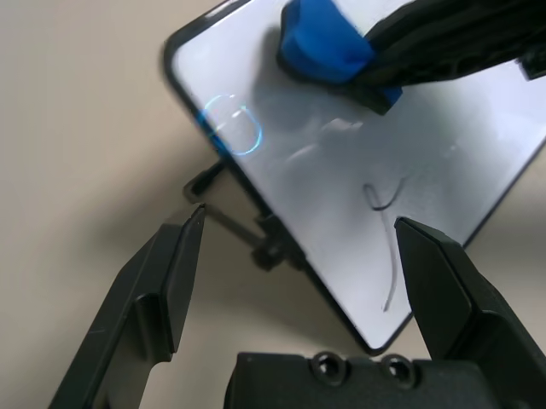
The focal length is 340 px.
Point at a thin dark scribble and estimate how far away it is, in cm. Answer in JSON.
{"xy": [372, 198], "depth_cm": 19.0}
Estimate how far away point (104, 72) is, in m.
0.279
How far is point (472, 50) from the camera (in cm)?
13.7
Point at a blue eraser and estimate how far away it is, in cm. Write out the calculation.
Position in the image: (322, 47)
Edge pixels: (290, 67), (345, 18)
Apparent size = √((345 − 290)² + (67 − 18)²) = 74 px
Actual size ≈ 3.2 cm
Depth = focal length × actual size / apparent size = 340 × 3.2 / 74 = 14.7 cm
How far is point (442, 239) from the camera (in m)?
0.101
